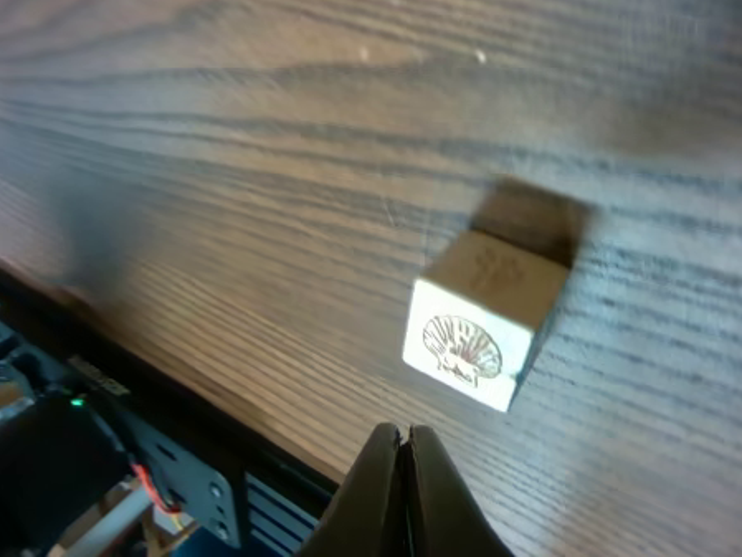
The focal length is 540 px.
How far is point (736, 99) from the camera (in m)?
0.103
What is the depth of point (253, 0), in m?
0.150
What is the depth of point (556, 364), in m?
0.156
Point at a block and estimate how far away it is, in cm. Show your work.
Location: (489, 286)
Endpoints: (446, 384), (507, 243)
Size in the image = √((507 − 446)² + (384 − 243)²) = 154 px
Physical size ≈ 4.0 cm
Distance from the camera = focal length × physical size ÷ size in the image = 540 × 4.0 ÷ 154 = 14.0 cm
